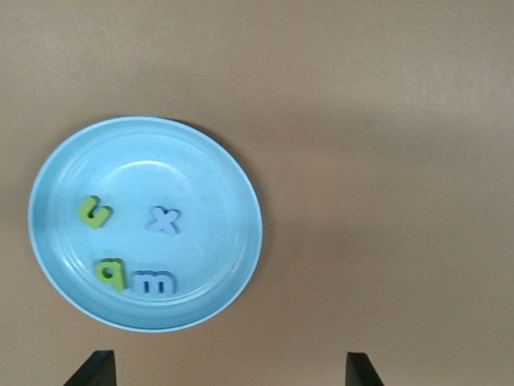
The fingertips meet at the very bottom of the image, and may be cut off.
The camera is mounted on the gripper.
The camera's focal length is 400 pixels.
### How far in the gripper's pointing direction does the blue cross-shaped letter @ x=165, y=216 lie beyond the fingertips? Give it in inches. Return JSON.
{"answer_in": 7.8}

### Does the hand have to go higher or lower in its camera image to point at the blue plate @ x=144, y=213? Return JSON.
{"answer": "up"}

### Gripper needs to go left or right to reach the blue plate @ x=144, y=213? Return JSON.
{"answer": "left"}

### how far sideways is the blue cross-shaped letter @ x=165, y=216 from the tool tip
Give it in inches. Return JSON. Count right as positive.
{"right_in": -2.8}

